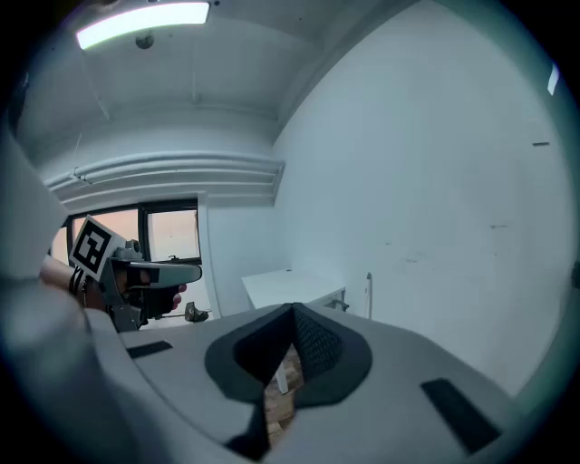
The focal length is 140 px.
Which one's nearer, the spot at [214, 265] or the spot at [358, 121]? spot at [358, 121]
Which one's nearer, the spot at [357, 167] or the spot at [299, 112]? spot at [357, 167]
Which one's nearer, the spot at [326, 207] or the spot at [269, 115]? spot at [326, 207]
